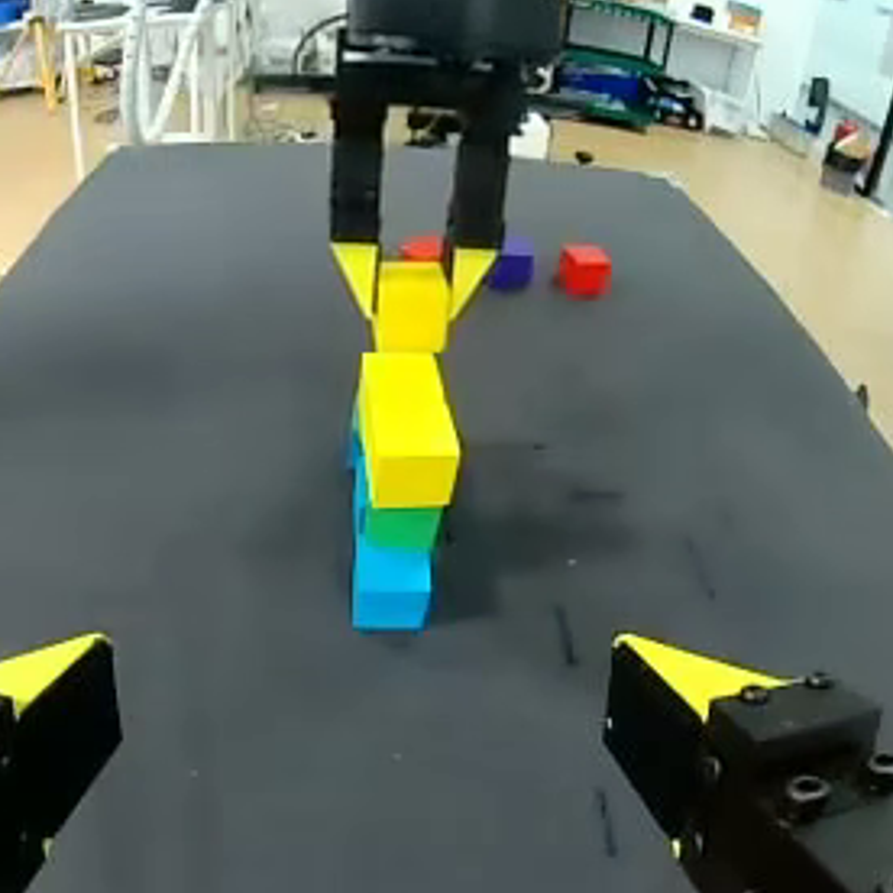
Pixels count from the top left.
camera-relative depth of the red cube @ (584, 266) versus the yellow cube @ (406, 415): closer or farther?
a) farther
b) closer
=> a)
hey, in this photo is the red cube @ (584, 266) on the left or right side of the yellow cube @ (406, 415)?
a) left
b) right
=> b)
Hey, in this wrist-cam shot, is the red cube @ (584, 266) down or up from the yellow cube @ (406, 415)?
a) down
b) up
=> b)
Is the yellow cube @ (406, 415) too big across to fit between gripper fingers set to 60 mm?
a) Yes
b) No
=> b)
